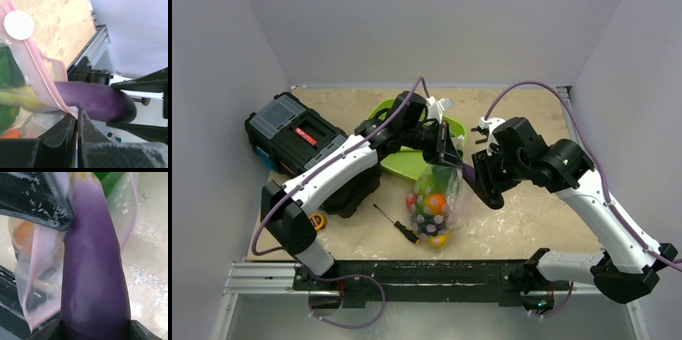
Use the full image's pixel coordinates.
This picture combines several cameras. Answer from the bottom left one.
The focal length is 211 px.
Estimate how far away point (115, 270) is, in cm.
14.1
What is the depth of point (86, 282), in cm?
13.4
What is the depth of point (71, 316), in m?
0.132
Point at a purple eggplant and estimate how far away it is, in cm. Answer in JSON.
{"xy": [94, 274], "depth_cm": 13.5}
